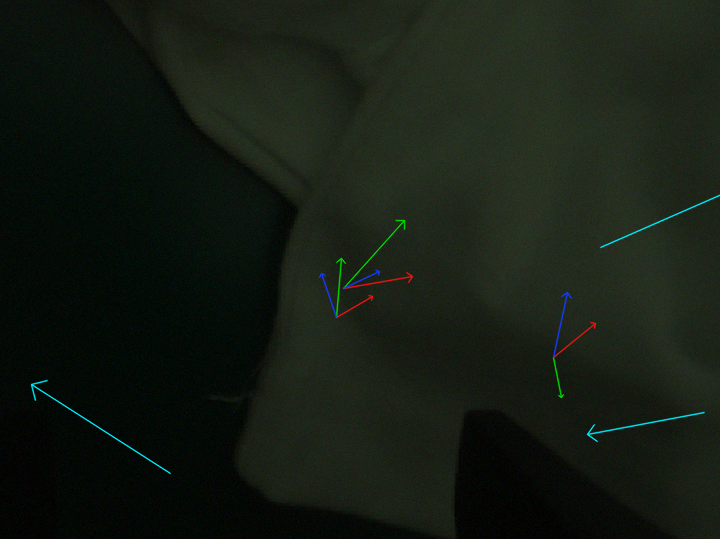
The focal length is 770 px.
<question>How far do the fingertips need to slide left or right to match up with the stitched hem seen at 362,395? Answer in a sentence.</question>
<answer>Measured sideways from the fingers, the position of the stitched hem seen at 362,395 is 20mm to the right.</answer>
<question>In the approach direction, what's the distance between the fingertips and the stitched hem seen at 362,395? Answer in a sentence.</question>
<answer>The gripper's remaining advance to be level with the stitched hem seen at 362,395 is 31mm.</answer>
